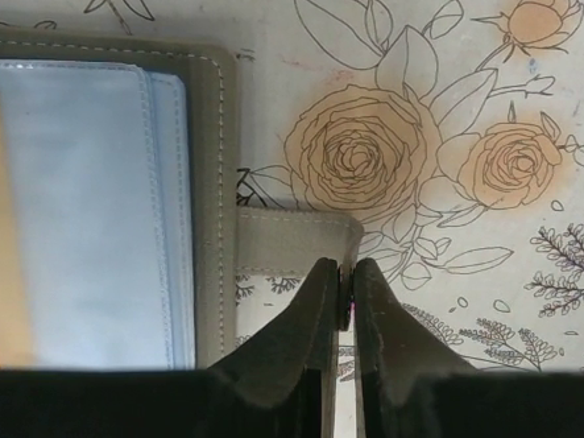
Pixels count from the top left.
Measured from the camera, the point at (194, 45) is 131 millimeters away.
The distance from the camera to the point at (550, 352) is 184 millimeters.
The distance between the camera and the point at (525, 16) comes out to 129 millimeters.
